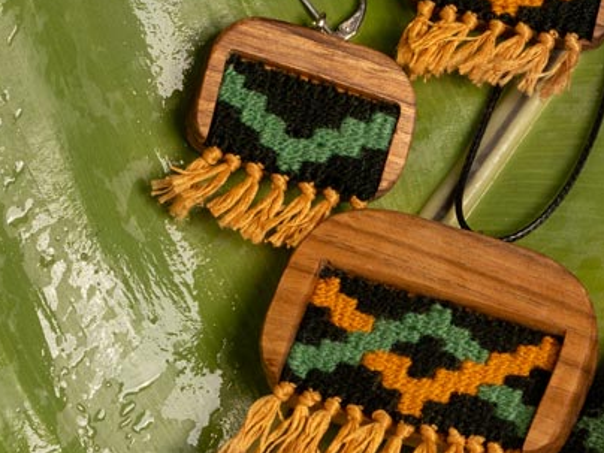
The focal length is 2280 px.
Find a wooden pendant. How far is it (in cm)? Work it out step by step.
Location: (417, 377)
Edges: (219, 450), (595, 326)
Span in pixels = sqrt((595 - 219)^2 + (450 - 326)^2) = 396 px
True span: about 5.5 cm
Depth = focal length * true span / span in pixels = 2280 * 5.5 / 396 = 31.7 cm
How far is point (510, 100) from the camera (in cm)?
33.7
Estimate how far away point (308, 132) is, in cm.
32.2
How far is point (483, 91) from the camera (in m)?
0.337
